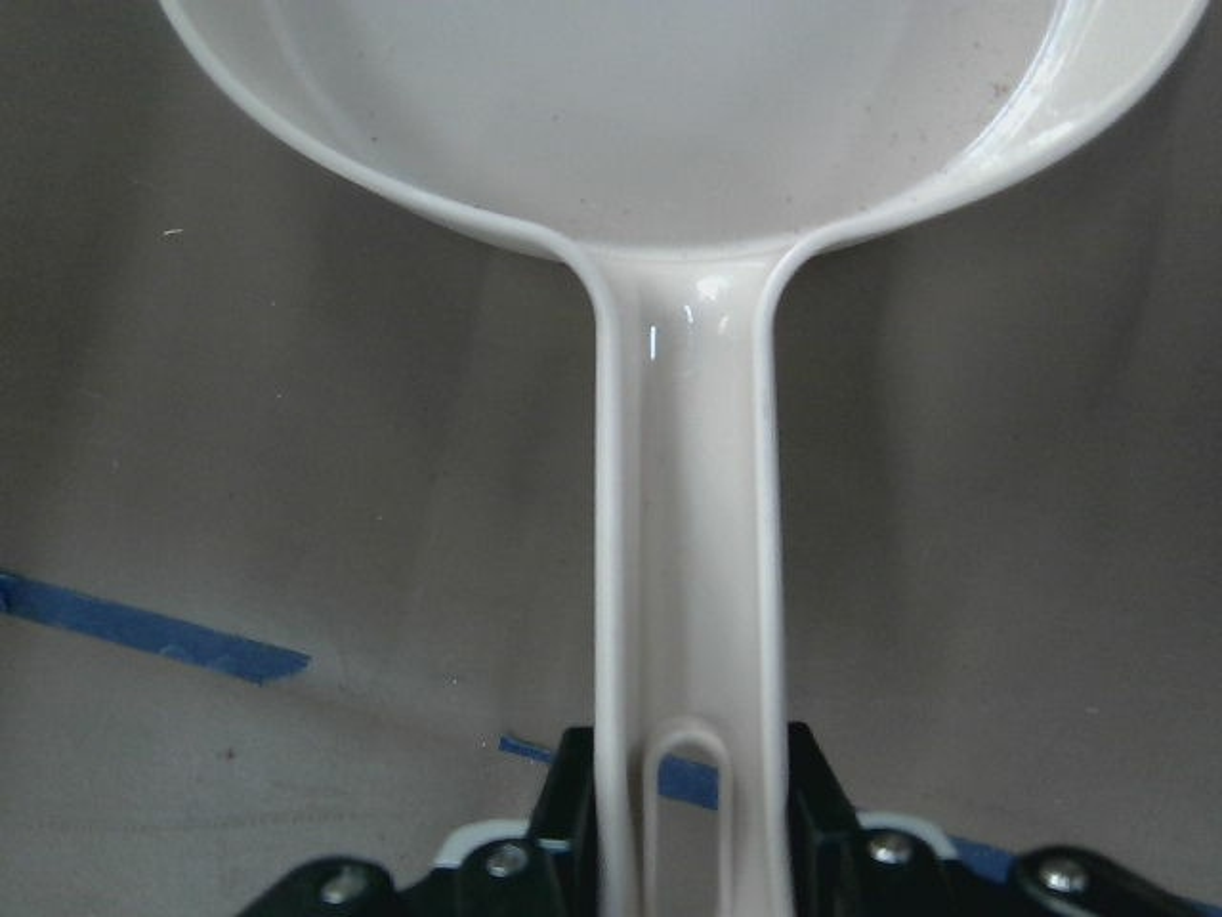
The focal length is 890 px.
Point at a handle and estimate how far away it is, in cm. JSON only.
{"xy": [690, 530], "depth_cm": 14.7}
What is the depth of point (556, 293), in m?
0.218
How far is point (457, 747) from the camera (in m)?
0.218
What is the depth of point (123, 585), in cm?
22.2
